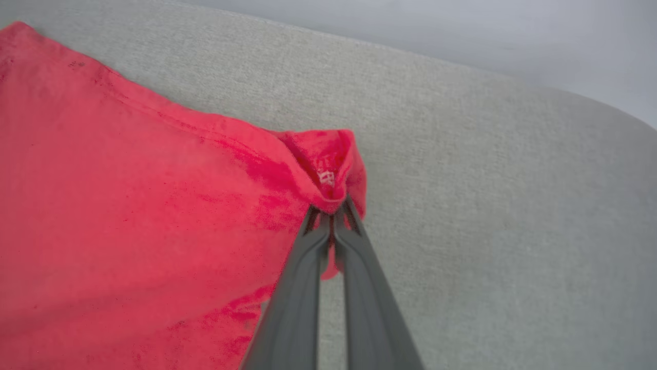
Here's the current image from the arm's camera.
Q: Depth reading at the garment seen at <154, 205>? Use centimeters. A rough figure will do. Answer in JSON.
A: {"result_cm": 19}
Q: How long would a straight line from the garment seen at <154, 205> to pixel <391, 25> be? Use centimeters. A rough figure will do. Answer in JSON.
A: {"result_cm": 35}
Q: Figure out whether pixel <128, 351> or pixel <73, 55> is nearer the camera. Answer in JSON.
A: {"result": "pixel <128, 351>"}
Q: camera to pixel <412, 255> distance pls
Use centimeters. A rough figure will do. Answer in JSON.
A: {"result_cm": 18}
